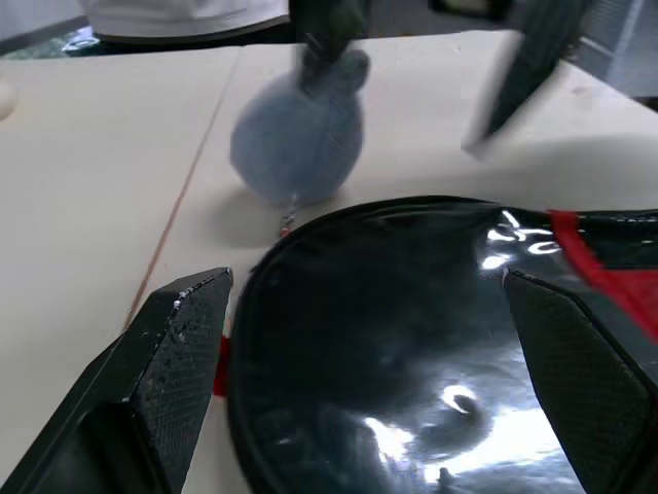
Q1. Which of these two is further from the camera: the point at x=600, y=258, the point at x=407, y=466? Reply in plain English.
A1. The point at x=600, y=258, by depth.

Q2. Farther one, the point at x=350, y=110 or the point at x=594, y=345? Reply in plain English.
A2. That's the point at x=350, y=110.

Q3. How much greater is the camera distance to the point at x=586, y=271 than to the point at x=434, y=364, in millimetres? Reply in plain English.
A3. 30mm behind.

Q4. Is the point at x=409, y=352 more than 79mm from where the picture was taken?
A4. Yes

